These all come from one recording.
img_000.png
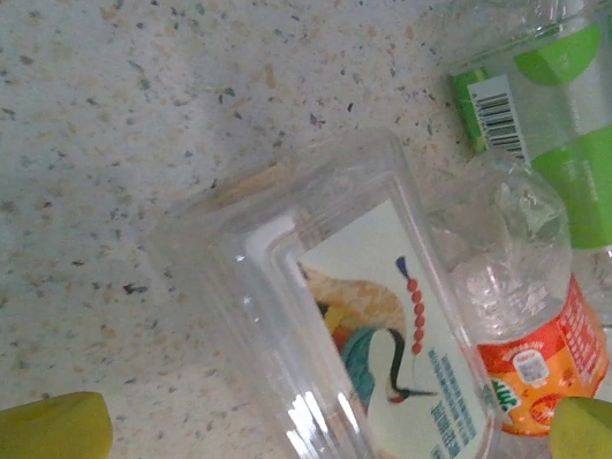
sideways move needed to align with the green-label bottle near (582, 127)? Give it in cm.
8.0cm right
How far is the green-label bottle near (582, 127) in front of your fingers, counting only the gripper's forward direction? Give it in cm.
7.9cm
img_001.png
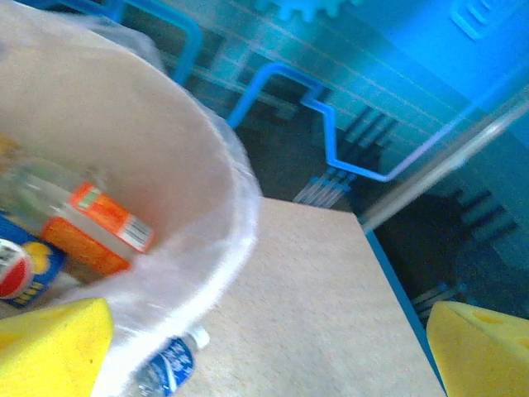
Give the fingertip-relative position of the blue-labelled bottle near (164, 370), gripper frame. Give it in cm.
11.5cm left; 25.7cm down; 15.9cm forward
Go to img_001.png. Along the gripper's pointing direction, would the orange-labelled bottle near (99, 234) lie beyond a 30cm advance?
no
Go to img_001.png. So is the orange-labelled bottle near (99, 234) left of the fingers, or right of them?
left
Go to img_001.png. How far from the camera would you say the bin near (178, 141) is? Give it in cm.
29.8cm
